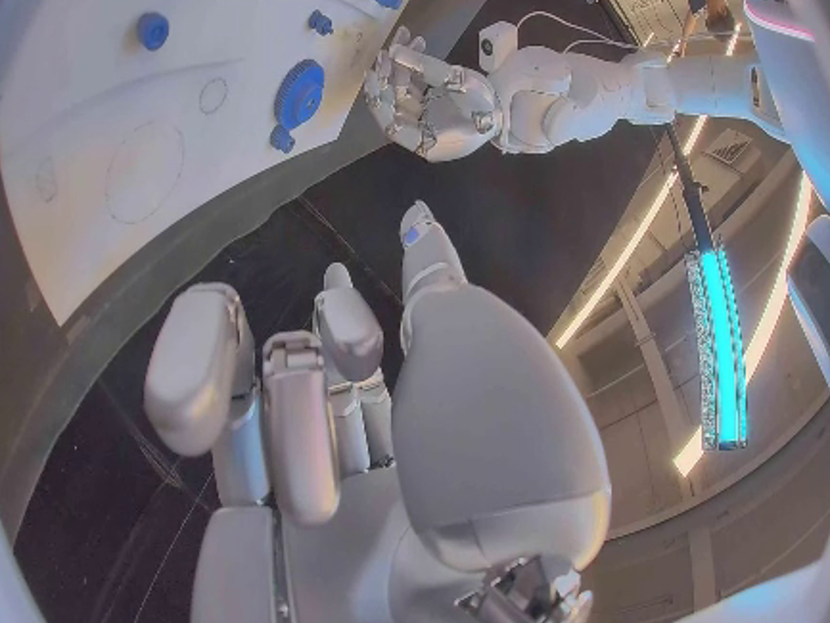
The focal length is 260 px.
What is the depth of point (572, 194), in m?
0.929
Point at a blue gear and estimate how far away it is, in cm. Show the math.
Position in the image: (299, 92)
Endpoints: (283, 128), (315, 64)
Size in the image = √((315 - 283)² + (128 - 64)²) = 72 px
True size ≈ 5.9 cm
Depth = focal length × true size / size in the image = 260 × 5.9 / 72 = 21.3 cm
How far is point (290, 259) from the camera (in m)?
0.843
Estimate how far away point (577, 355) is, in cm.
270.2
